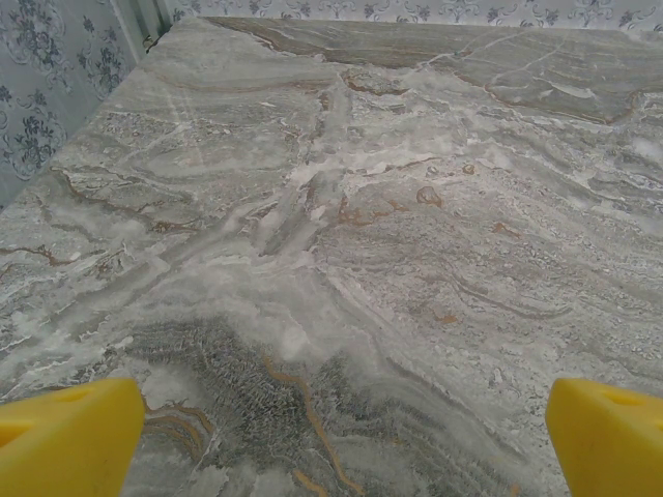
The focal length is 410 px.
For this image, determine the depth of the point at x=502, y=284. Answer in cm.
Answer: About 18.6 centimetres.
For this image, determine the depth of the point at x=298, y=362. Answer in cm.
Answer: About 16.6 centimetres.
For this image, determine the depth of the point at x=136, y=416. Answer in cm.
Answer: About 9.3 centimetres.
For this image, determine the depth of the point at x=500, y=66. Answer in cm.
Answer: About 30.9 centimetres.
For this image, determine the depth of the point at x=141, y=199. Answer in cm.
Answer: About 23.0 centimetres.
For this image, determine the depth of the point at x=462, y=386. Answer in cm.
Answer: About 15.7 centimetres.
